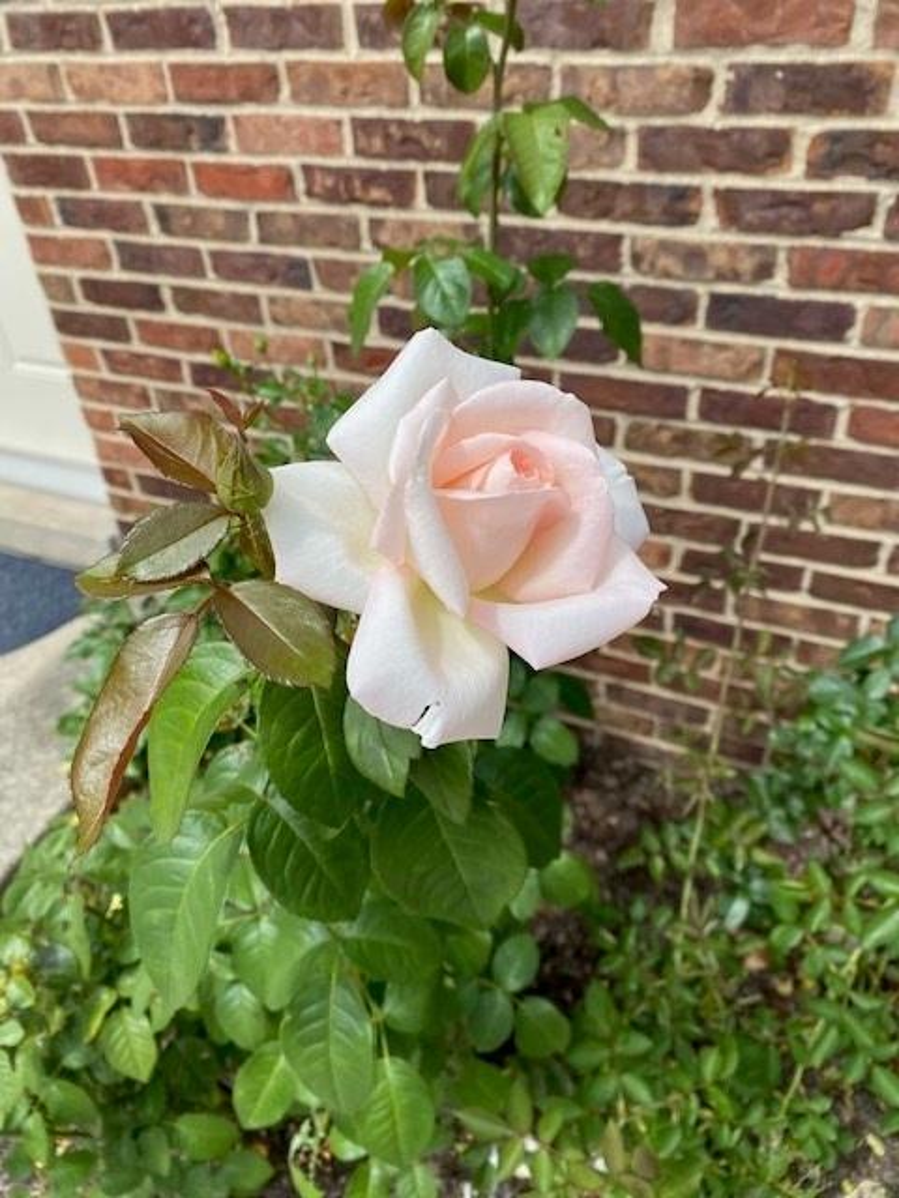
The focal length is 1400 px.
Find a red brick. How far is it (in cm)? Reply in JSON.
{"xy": [795, 212], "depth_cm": 173.2}
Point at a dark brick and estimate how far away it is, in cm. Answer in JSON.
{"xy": [780, 317], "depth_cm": 183.0}
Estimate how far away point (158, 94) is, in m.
2.042
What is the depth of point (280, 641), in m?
0.917
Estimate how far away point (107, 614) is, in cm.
232.5
